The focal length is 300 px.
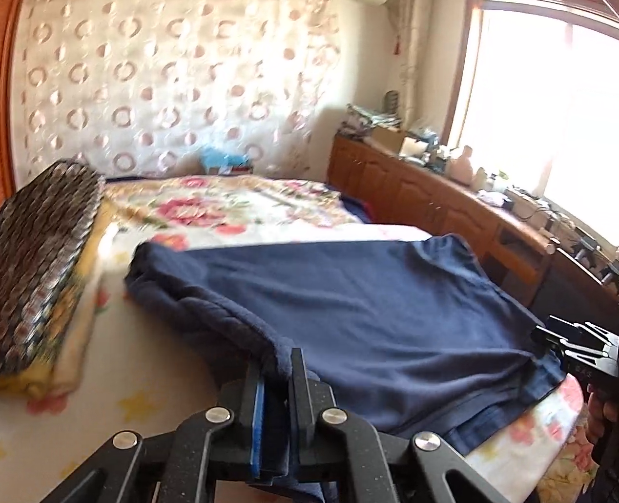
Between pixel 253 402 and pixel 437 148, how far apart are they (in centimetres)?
210.0

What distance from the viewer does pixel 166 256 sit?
28.8cm

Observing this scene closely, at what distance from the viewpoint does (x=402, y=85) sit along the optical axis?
195.6 cm

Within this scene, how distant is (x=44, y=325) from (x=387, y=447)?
0.23m

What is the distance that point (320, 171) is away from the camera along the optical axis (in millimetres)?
2384

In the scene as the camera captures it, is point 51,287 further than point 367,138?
No

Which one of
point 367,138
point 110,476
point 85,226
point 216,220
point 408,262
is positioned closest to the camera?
point 110,476

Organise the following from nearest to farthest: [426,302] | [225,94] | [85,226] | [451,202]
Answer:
[85,226] < [426,302] < [451,202] < [225,94]

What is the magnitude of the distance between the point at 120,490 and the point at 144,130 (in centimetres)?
206.4

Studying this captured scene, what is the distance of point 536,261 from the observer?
1129 mm

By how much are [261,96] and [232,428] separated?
7.071 ft

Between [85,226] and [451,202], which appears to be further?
[451,202]

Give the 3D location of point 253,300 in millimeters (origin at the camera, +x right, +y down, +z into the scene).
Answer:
(-54, 47, 286)

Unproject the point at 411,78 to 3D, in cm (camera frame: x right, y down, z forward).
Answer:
(76.8, -127.7, 187.0)

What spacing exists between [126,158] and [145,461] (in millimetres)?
2077

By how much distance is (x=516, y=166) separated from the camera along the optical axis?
1473 millimetres

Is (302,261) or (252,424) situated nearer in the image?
(252,424)

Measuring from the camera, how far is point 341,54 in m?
1.94

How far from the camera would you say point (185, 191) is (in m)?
1.20

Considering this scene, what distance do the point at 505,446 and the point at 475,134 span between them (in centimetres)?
201.9

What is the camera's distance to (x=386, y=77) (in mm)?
2155

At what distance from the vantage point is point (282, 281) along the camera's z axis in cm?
32.7

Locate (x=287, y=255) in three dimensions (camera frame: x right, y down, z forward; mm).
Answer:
(-28, 5, 377)
